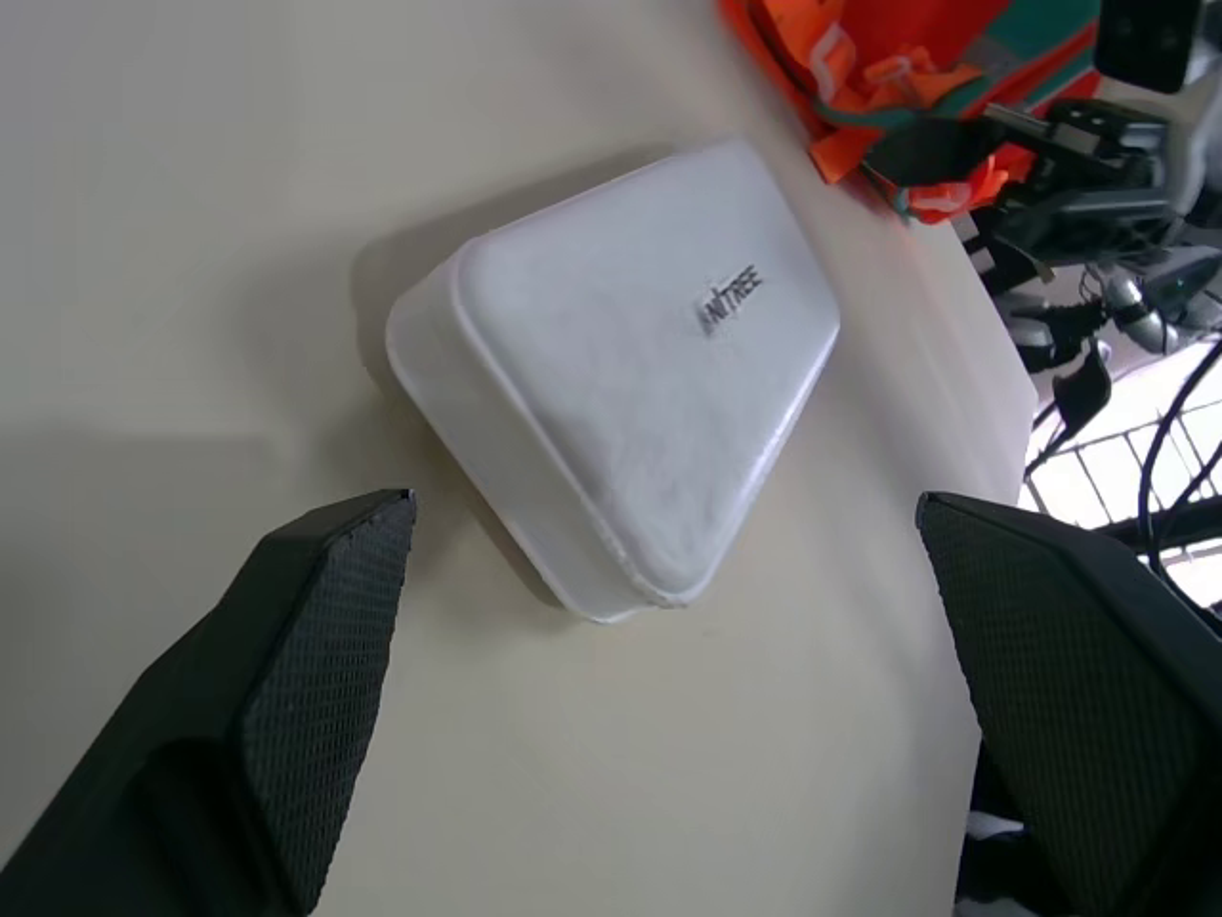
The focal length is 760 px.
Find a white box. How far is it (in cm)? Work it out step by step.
Pixel: (617, 352)
Edge pixels: (539, 214), (749, 505)
Size in pixels = √((749 − 539)² + (505 − 214)²) = 359 px
Physical size ≈ 7.2 cm
Depth = focal length × physical size ÷ size in pixels = 760 × 7.2 ÷ 359 = 15.2 cm
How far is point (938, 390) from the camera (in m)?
0.418
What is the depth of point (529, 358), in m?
0.124
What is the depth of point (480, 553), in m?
0.146
